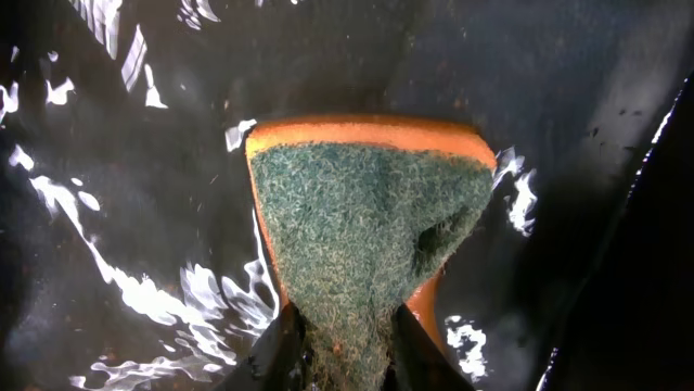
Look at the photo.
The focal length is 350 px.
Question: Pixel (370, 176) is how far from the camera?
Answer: Approximately 78 mm

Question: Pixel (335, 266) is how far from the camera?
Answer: Approximately 81 mm

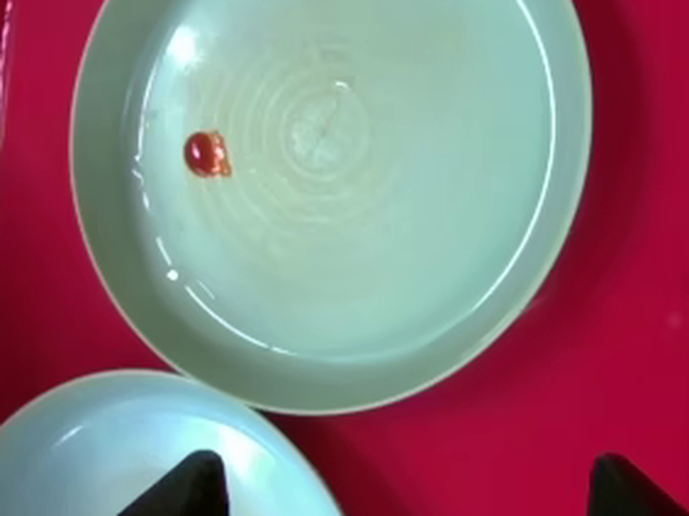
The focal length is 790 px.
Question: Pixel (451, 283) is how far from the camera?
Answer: Approximately 253 mm

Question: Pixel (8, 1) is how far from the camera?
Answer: Approximately 333 mm

